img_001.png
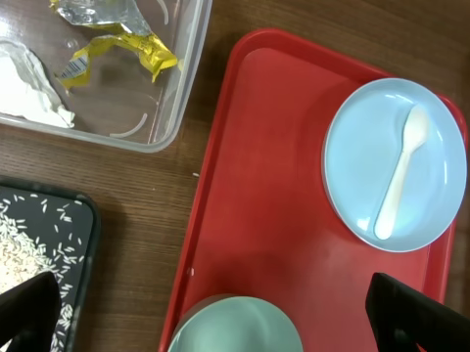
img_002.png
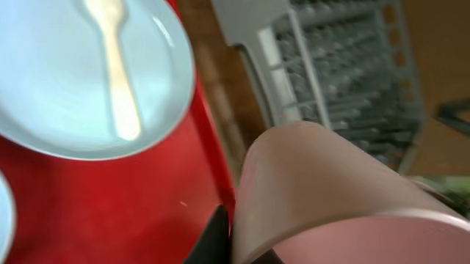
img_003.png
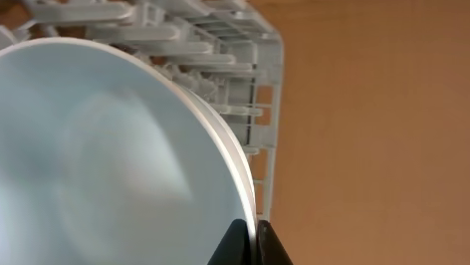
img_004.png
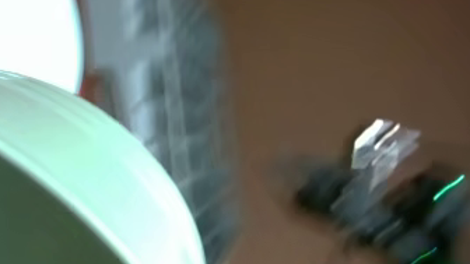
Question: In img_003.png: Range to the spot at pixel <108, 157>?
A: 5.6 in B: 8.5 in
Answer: A

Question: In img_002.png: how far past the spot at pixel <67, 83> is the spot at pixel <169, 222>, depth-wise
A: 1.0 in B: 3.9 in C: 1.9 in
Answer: C

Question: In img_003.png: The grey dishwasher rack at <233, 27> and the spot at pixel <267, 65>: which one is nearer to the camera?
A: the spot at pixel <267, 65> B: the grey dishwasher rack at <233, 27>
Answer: B

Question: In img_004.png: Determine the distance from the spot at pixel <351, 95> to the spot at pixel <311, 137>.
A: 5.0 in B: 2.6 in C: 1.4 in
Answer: A

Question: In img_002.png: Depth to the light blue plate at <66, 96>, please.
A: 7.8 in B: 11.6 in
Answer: A

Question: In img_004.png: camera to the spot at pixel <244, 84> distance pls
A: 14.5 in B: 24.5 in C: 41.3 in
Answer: C

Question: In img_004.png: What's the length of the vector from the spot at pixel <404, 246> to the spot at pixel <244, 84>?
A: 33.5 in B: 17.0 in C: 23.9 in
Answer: C

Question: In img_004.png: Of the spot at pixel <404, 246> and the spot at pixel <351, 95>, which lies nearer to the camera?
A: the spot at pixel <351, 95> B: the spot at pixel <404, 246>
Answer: B

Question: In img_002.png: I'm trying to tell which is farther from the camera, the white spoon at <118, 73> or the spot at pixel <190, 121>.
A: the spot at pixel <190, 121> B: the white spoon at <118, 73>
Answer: A

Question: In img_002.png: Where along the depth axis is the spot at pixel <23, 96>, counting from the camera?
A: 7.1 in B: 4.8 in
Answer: A

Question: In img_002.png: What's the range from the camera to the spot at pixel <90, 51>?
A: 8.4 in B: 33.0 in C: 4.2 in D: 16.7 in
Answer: A

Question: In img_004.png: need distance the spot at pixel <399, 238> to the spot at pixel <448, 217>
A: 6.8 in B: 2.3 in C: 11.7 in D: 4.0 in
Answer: B

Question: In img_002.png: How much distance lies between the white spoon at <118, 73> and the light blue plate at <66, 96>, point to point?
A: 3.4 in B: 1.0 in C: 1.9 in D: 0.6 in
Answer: C

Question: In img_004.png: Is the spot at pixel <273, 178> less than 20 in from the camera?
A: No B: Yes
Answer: A

